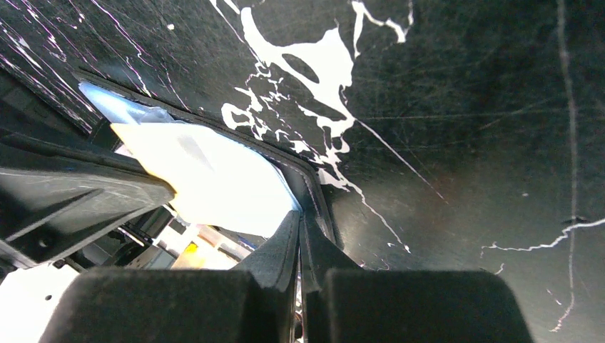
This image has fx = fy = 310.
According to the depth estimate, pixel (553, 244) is 71 mm from the camera.
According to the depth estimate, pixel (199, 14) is 74 mm from the camera.
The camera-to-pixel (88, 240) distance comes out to 172 mm.
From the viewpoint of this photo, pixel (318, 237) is 105 mm away.
